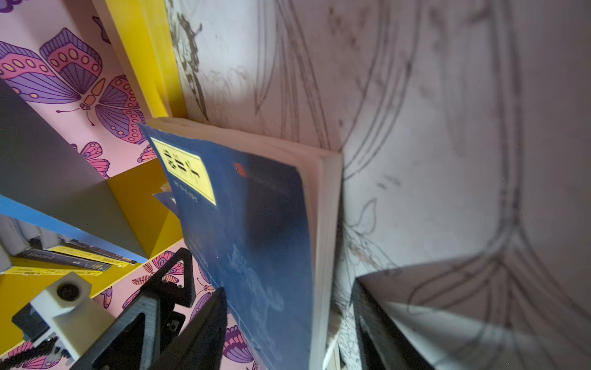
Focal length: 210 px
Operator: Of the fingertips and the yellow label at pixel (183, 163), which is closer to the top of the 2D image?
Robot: the yellow label at pixel (183, 163)
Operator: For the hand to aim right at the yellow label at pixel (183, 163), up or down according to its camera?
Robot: up
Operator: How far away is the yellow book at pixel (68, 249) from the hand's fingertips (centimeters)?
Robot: 31.3
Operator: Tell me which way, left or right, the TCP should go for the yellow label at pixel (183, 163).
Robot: left
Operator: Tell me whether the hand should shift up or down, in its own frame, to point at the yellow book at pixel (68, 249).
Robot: down
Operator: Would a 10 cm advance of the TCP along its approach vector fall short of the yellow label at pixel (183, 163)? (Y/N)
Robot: N
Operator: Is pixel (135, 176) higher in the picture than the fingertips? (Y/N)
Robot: Y
